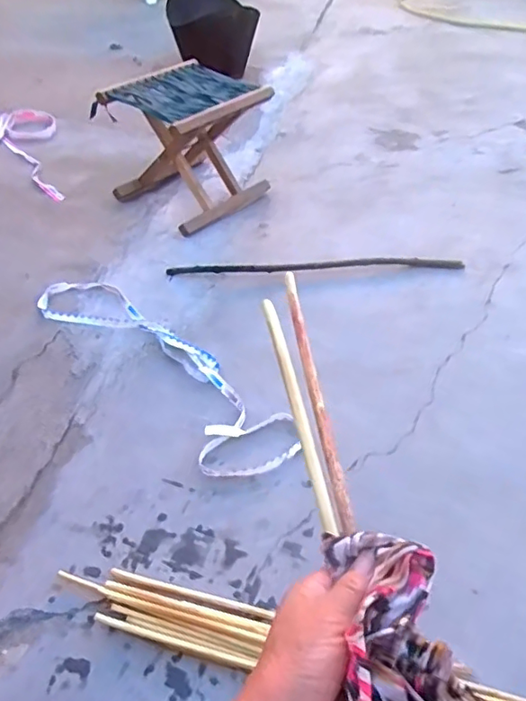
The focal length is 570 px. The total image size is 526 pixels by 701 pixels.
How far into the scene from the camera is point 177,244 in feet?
4.275

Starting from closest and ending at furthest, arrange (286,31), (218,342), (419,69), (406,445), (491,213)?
(406,445)
(218,342)
(491,213)
(419,69)
(286,31)

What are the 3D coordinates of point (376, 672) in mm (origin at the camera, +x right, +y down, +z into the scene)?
(59, 169, 298)

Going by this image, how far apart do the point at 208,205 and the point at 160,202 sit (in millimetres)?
127

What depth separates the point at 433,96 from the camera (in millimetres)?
1854

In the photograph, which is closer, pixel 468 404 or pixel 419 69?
pixel 468 404

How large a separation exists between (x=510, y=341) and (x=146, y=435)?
709 millimetres

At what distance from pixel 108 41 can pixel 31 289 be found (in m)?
1.282

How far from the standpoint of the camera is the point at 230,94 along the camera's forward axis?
1.240 meters

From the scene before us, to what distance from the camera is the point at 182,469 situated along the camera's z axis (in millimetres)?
887

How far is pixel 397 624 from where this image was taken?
307 mm

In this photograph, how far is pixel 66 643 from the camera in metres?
0.715

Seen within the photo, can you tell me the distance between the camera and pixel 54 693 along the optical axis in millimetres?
681

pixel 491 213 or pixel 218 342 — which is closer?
pixel 218 342

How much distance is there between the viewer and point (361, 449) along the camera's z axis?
0.921 meters

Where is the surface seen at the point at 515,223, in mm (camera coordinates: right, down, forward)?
(606, -305, 1361)

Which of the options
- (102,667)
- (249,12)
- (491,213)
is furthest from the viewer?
(249,12)

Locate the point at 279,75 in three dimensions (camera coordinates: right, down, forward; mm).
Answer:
(55, -934, 1921)

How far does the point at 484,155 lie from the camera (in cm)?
158.2

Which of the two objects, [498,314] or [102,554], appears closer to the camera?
[102,554]

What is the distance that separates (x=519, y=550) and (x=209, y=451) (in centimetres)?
47.4

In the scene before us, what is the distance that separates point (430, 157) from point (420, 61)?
2.220 feet
